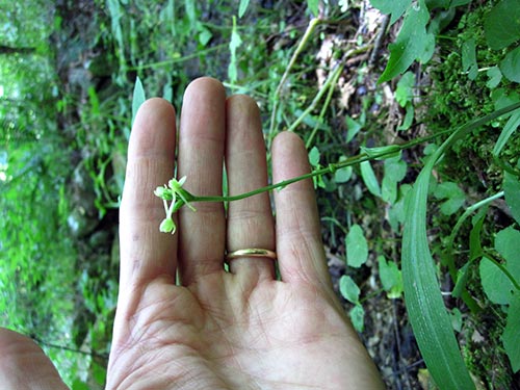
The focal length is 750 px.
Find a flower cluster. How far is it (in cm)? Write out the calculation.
Location: (174, 201)
Endpoints: (166, 232), (179, 179)
Size in the image = √((179 - 166)² + (232 - 179)²) = 55 px
Actual size ≈ 1.9 cm
Depth = focal length · actual size / size in the image = 750 · 1.9 / 55 = 25.9 cm
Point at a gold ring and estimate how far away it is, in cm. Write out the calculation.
Location: (251, 254)
Endpoints: (226, 255), (276, 254)
Size in the image = √((276 - 226)² + (255 - 254)²) = 50 px
Actual size ≈ 2.3 cm
Depth = focal length · actual size / size in the image = 750 · 2.3 / 50 = 34.5 cm
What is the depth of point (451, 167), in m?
0.354
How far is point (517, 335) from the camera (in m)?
0.275
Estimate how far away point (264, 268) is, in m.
0.341
